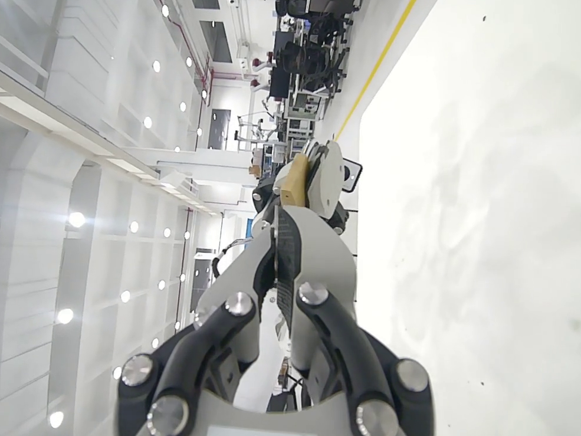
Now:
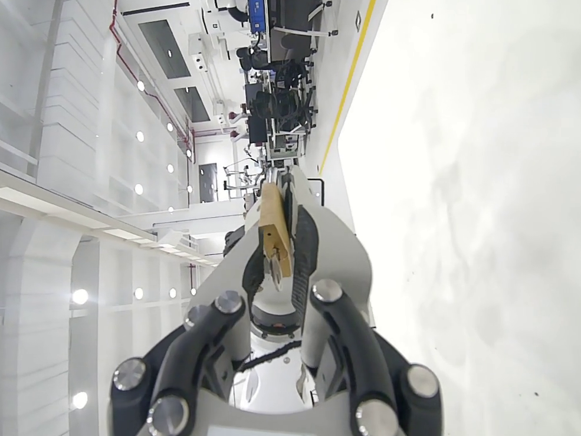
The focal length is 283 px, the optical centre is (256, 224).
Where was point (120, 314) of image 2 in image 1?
[113, 243]
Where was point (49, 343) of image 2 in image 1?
[42, 259]
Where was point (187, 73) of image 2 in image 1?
[216, 5]
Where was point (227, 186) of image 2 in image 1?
[238, 137]
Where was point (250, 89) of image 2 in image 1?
[281, 37]
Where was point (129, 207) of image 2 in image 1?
[135, 140]
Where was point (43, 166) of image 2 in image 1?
[54, 80]
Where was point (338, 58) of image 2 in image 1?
[380, 23]
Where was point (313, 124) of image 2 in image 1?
[338, 88]
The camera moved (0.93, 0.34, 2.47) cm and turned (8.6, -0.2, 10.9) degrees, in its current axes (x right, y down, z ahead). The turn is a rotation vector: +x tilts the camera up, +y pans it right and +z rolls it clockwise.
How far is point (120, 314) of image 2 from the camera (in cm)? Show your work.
In image 1: (113, 243)
Lens distortion: small
Corrected for the turn = (113, 243) rotated by (-8.6, 0.2, -10.9) degrees = (121, 314)
Shift in x = 121 - 120 = 1 px, too small to triangulate
Depth by eye: about 461.7 cm
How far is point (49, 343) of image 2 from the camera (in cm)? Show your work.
In image 1: (42, 259)
Lens distortion: too large to triangulate
Depth by eye: about 326.9 cm
